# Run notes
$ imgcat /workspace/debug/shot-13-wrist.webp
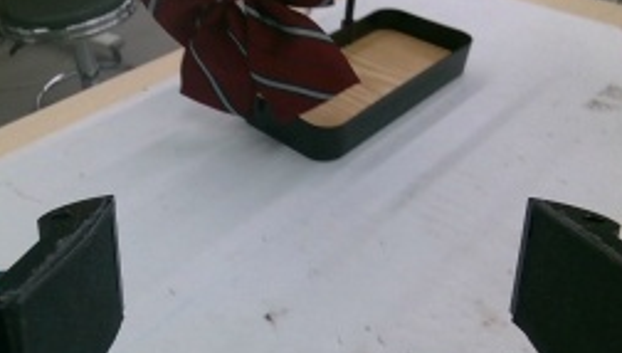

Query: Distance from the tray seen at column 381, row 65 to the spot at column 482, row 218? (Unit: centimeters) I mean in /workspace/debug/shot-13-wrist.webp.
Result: 18.5 cm
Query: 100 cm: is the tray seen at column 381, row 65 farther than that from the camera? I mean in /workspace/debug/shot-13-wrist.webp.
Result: no
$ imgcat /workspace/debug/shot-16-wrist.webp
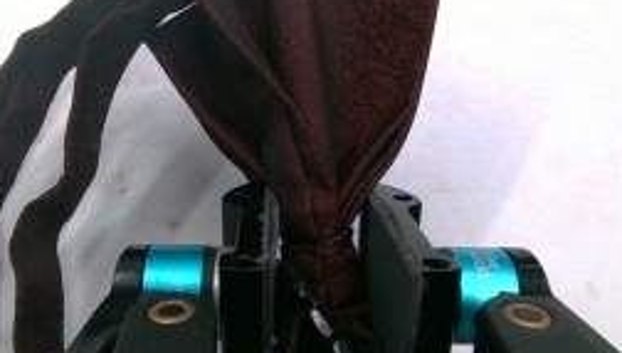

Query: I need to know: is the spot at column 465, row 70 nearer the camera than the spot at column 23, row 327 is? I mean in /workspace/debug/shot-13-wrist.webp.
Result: no
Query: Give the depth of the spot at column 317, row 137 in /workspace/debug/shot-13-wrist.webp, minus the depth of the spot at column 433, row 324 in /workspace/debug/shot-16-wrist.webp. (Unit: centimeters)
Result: 29.9 cm
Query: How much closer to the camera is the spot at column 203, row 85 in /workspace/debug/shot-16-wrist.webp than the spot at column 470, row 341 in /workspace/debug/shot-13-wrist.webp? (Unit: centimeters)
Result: 18.7 cm
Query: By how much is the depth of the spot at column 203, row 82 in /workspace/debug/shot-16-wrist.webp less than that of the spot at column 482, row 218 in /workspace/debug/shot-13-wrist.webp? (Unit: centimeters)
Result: 25.8 cm
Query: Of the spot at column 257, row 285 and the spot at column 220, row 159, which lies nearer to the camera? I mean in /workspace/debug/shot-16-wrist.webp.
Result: the spot at column 257, row 285
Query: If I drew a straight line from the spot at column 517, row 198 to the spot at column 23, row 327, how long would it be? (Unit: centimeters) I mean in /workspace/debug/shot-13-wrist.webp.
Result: 34.6 cm
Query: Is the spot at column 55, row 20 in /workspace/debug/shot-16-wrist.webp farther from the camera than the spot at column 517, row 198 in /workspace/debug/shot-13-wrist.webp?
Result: no
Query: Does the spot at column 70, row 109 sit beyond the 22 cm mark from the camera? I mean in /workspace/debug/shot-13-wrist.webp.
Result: yes
